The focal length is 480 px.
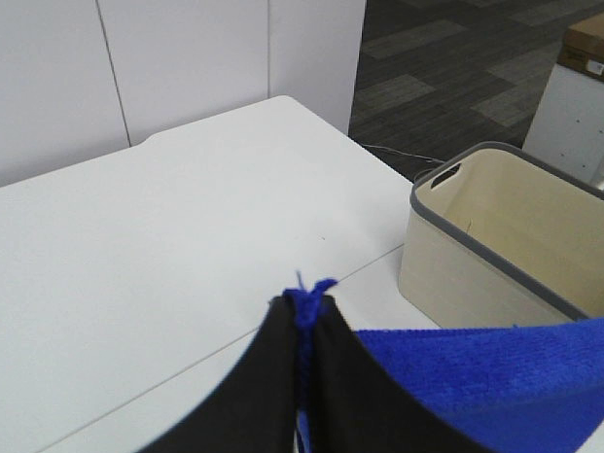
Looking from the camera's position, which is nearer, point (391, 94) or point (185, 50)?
point (185, 50)

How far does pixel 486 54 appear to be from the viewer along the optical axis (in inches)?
126.30

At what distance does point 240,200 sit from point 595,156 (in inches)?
65.12

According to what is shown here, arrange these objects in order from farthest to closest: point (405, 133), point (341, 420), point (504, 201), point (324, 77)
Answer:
point (405, 133) > point (324, 77) > point (504, 201) > point (341, 420)

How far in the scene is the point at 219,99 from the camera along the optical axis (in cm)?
122.6

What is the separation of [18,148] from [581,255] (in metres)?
1.06

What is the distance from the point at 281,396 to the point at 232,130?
1128 millimetres

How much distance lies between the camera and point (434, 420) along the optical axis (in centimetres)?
6.9

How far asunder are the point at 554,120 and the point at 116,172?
180.2 cm

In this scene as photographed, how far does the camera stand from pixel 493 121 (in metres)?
2.61

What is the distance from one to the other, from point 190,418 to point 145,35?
3.517 feet

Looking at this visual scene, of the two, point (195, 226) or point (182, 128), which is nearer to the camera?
point (195, 226)

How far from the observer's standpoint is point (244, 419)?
0.07 meters

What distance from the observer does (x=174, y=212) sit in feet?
3.09

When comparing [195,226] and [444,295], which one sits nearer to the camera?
[444,295]

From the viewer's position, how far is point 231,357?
0.73 m

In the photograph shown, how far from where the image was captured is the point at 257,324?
0.77 metres

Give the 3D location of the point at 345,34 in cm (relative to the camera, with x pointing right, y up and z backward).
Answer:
(13.0, 57.2, -141.0)

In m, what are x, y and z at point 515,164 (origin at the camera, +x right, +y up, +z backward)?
(0.357, 0.104, -0.807)

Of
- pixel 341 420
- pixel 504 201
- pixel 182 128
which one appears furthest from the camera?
pixel 182 128

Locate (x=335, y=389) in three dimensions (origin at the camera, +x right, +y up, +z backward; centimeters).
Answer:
(0.5, -2.6, -7.8)

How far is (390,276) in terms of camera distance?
858 mm

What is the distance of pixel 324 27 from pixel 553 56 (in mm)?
2571
